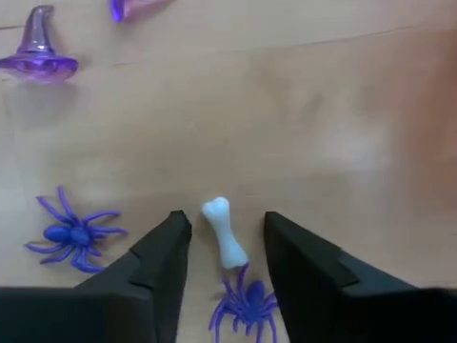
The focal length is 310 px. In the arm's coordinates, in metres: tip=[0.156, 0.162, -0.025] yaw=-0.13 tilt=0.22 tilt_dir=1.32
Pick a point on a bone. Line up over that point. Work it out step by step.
Bone: pixel (224, 232)
Spot straight below the gripper: (230, 227)
Gap right in the image ≈ -0.003 m
Gap up in the image ≈ 0.003 m
Image right, in the arm's axes = (cos(yaw), sin(yaw)) = (cos(-0.13), sin(-0.13)) = (0.992, -0.130)
Image up, in the arm's axes = (-sin(yaw), cos(yaw)) = (0.130, 0.992)
Move = gap right * image right + gap up * image up = -0.003 * (0.992, -0.130) + 0.003 * (0.130, 0.992) = (-0.003, 0.003) m
Goal = tip + move = (0.156, 0.162) + (-0.003, 0.003) = (0.153, 0.165) m
Length of the move = sqrt((-0.003)^2 + 0.003^2) = 0.004 m
Already lined up (within 0.02 m)? 0.004 < 0.02, so yes
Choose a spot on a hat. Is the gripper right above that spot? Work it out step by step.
Hat: pixel (36, 51)
Spot straight below the gripper: (230, 227)
Gap right in the image ≈ -0.056 m
Gap up in the image ≈ 0.055 m
Image right, in the arm's axes = (cos(yaw), sin(yaw)) = (cos(-0.13), sin(-0.13)) = (0.992, -0.130)
Image up, in the arm's axes = (-sin(yaw), cos(yaw)) = (0.130, 0.992)
Move = gap right * image right + gap up * image up = -0.056 * (0.992, -0.130) + 0.055 * (0.130, 0.992) = (-0.048, 0.062) m
Goal = tip + move = (0.156, 0.162) + (-0.048, 0.062) = (0.108, 0.224) m
Length of the move = sqrt((-0.048)^2 + 0.062^2) = 0.078 m
Lined up (within 0.02 m)? 0.078 >= 0.02, so no
